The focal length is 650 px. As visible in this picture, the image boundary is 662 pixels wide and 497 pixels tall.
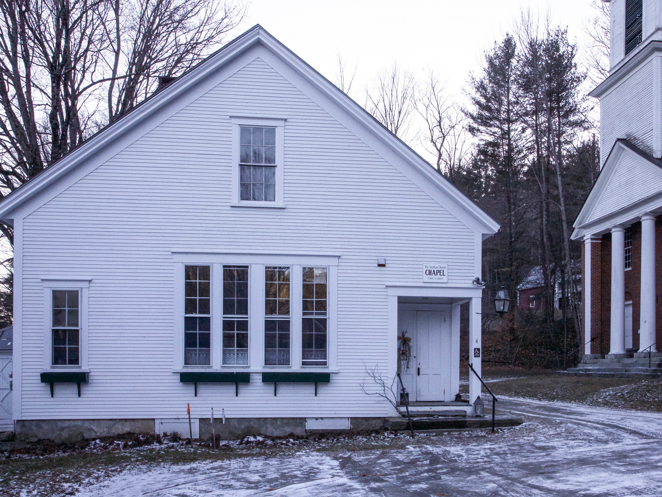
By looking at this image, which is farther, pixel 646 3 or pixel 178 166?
pixel 646 3

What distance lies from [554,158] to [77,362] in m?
29.0

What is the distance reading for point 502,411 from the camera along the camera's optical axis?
15663 millimetres

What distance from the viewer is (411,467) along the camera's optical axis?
950cm

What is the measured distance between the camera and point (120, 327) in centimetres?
1270

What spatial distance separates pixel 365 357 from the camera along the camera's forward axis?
1315 centimetres

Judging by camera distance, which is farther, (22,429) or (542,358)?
(542,358)

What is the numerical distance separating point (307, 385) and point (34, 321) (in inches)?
213

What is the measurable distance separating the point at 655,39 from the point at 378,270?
16.9m

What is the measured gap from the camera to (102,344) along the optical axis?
41.4 ft

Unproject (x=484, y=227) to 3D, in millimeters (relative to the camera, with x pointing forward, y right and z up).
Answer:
(13789, 3297, 460)

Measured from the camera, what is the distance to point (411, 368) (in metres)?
14.1

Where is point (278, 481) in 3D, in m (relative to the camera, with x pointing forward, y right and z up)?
(8.74, -0.71, -3.15)

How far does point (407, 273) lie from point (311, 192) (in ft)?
8.62

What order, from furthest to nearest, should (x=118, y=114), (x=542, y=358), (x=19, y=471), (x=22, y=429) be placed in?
(x=542, y=358)
(x=118, y=114)
(x=22, y=429)
(x=19, y=471)

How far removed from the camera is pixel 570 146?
39777 mm

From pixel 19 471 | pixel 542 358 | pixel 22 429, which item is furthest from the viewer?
pixel 542 358

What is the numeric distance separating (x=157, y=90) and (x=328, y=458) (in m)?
8.02

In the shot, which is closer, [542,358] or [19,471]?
[19,471]

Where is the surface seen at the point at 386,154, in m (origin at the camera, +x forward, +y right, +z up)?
(13.64, 1.17, 1.99)

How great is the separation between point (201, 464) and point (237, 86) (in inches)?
295

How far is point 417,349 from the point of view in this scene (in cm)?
1428

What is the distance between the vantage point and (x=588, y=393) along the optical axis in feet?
65.0
